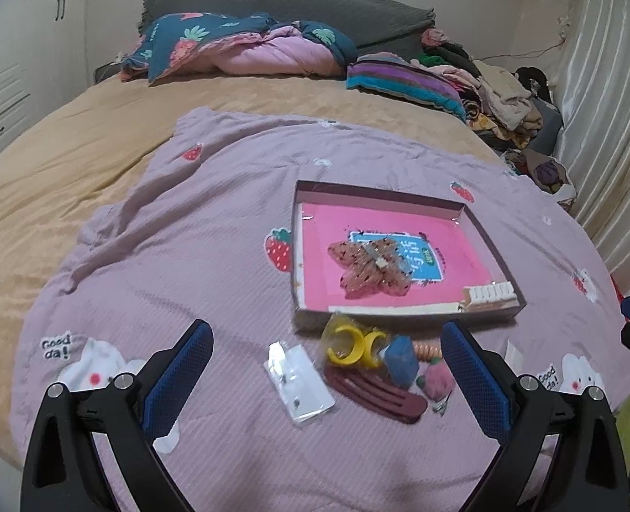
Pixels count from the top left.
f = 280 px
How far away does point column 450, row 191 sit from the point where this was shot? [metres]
Its depth is about 0.533 m.

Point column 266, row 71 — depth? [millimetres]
It's 1054 mm away.

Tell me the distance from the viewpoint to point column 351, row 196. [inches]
16.9 in or so.

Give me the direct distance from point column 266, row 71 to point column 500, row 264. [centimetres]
Looks like 119.8 cm.

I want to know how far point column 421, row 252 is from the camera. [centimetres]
Point column 421, row 252 sits about 38.5 cm away.

